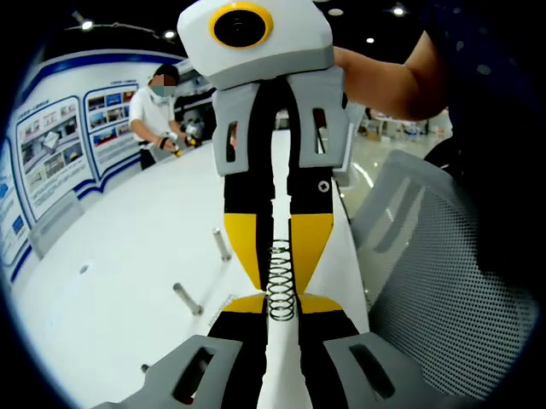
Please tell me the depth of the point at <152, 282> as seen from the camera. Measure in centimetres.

23.0cm

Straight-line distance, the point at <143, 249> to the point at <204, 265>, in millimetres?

172mm

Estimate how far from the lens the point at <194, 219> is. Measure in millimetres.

387mm

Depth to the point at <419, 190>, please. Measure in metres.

0.184m

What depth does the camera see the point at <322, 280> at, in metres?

0.227m

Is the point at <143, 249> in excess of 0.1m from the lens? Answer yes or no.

yes

